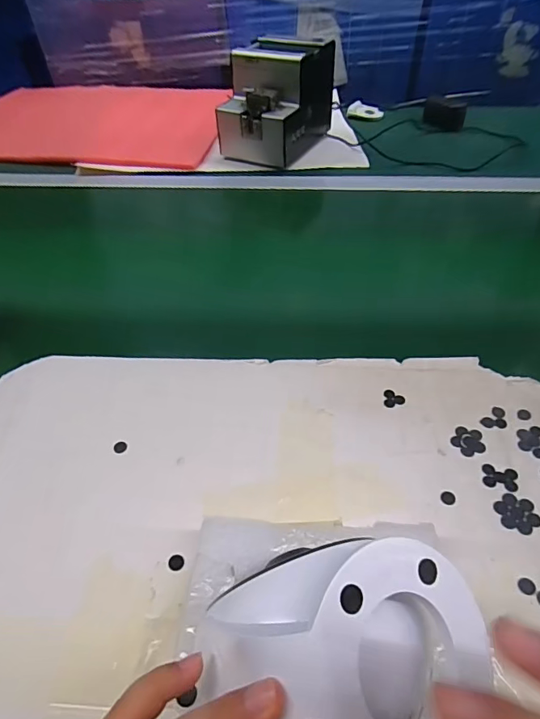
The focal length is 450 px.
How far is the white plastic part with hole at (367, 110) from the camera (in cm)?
90.1
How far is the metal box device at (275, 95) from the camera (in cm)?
75.2
